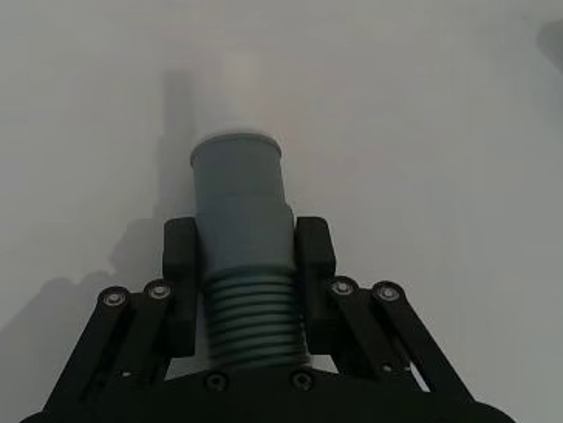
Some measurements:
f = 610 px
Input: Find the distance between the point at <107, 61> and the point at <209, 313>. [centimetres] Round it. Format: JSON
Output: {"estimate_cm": 9}
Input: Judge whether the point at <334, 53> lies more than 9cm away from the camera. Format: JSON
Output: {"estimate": true}
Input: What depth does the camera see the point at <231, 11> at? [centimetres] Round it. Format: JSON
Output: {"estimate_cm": 21}
